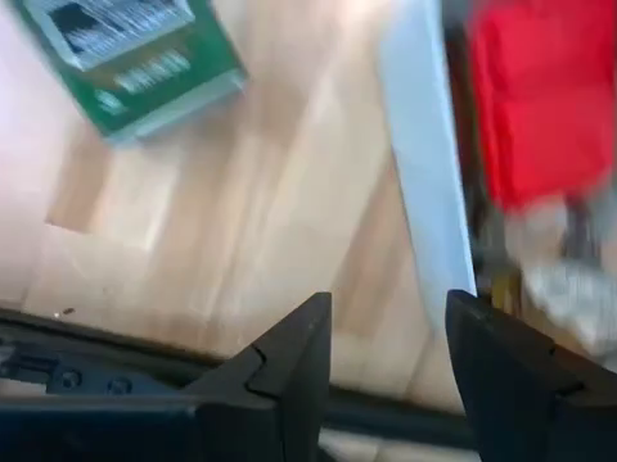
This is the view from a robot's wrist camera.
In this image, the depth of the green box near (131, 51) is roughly 5.9 inches.
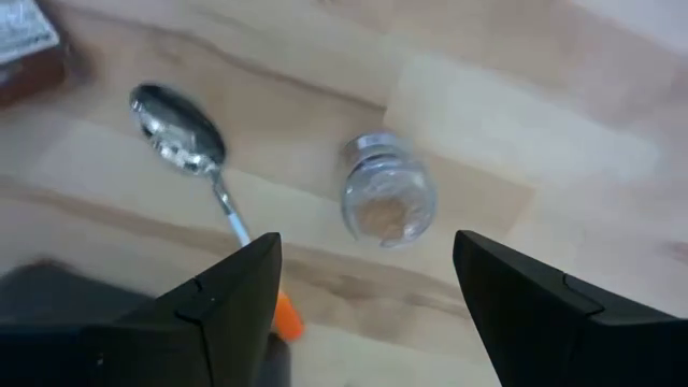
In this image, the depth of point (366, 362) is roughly 9.6 inches.
